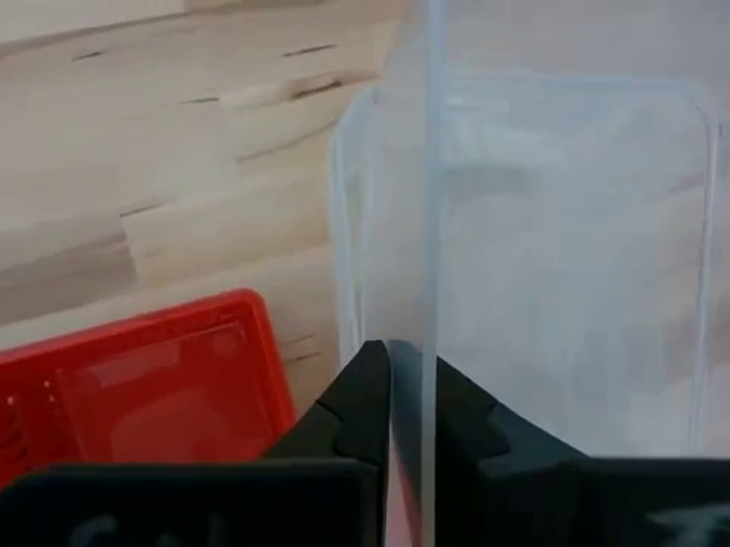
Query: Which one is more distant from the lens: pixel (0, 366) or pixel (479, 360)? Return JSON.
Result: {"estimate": "pixel (479, 360)"}
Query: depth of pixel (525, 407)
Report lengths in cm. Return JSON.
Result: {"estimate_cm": 28.3}
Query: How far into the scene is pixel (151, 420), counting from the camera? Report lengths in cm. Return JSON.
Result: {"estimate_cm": 23.7}
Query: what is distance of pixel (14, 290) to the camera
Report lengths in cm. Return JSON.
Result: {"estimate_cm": 23.2}
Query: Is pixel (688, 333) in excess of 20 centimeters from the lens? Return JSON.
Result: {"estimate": true}
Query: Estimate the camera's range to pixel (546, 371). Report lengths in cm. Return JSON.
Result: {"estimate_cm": 28.5}
